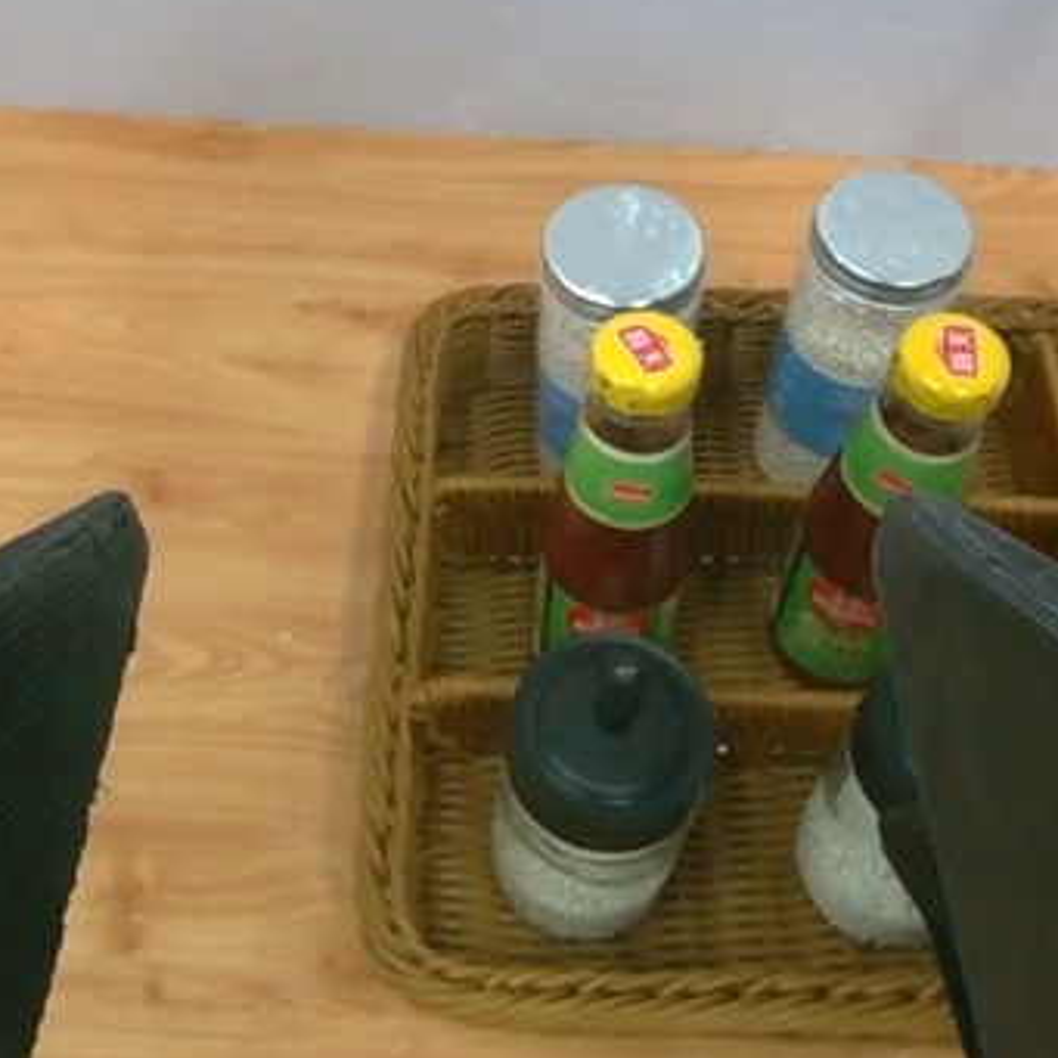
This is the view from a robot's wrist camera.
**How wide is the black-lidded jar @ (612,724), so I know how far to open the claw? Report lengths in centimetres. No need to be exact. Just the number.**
6

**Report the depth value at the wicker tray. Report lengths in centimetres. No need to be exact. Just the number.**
41

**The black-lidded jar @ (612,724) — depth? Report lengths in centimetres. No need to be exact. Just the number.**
39

